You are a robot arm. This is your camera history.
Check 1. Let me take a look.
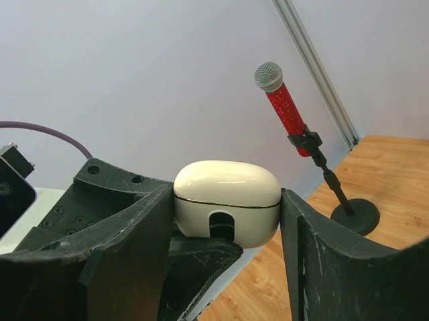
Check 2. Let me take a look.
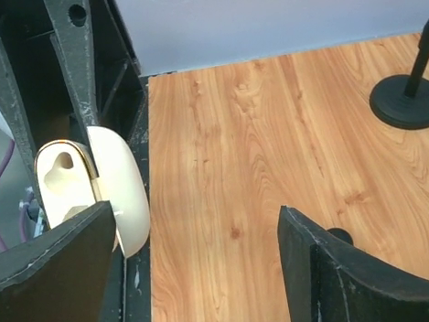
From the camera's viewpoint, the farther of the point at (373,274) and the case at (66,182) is the case at (66,182).
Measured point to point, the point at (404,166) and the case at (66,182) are 51.4 centimetres apart.
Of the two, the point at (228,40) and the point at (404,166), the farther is the point at (228,40).
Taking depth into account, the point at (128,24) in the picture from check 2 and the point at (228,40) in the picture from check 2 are 19.1 centimetres apart.
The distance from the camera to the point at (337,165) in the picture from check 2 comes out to 56.7 centimetres.
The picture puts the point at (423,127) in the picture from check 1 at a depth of 66.5 centimetres.
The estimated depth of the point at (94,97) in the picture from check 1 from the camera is 61.1 centimetres.
